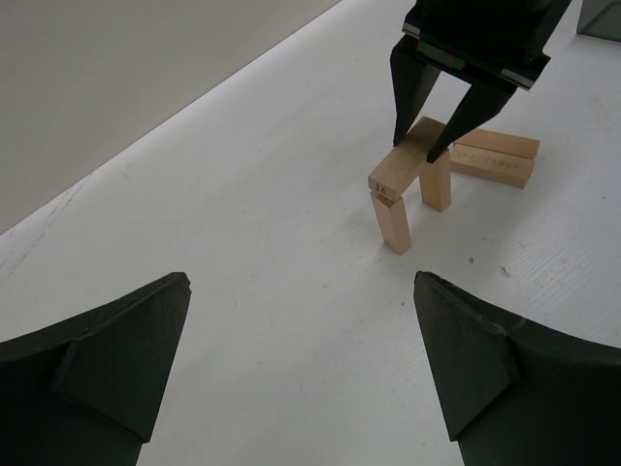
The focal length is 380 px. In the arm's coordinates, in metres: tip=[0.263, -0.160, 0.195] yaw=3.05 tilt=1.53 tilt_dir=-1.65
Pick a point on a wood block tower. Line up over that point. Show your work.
Wood block tower: at (402, 167)
Spot straight below the gripper: (379, 396)
Gap right in the picture ≈ 0.049 m
Gap up in the picture ≈ 0.136 m
Picture right, in the arm's axes = (cos(yaw), sin(yaw)) = (cos(3.05), sin(3.05)) = (-0.996, 0.091)
Picture up, in the arm's axes = (-sin(yaw), cos(yaw)) = (-0.091, -0.996)
Move = gap right × picture right + gap up × picture up = 0.049 × (-0.996, 0.091) + 0.136 × (-0.091, -0.996) = (-0.061, -0.131) m
New position = tip + move = (0.263, -0.160) + (-0.061, -0.131) = (0.202, -0.291) m
Distance to move = √((-0.061)² + (-0.131)²) = 0.145 m
Lined up before the move (within 0.02 m)? 0.145 ≥ 0.02, so no
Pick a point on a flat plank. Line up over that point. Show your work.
Flat plank: at (495, 158)
Spot straight below the gripper: (379, 396)
Gap right in the picture ≈ 0.136 m
Gap up in the picture ≈ 0.198 m
Picture right, in the arm's axes = (cos(yaw), sin(yaw)) = (cos(3.05), sin(3.05)) = (-0.996, 0.091)
Picture up, in the arm's axes = (-sin(yaw), cos(yaw)) = (-0.091, -0.996)
Move = gap right × picture right + gap up × picture up = 0.136 × (-0.996, 0.091) + 0.198 × (-0.091, -0.996) = (-0.153, -0.185) m
New position = tip + move = (0.263, -0.160) + (-0.153, -0.185) = (0.110, -0.345) m
Distance to move = √((-0.153)² + (-0.185)²) = 0.240 m
Lined up before the move (within 0.02 m)? 0.240 ≥ 0.02, so no
